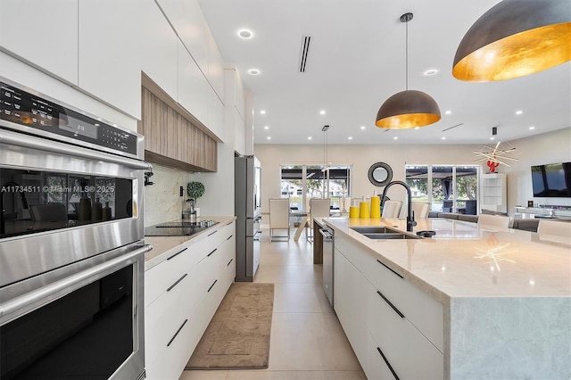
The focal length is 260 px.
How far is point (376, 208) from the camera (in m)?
3.123
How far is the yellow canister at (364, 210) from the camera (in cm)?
314.3
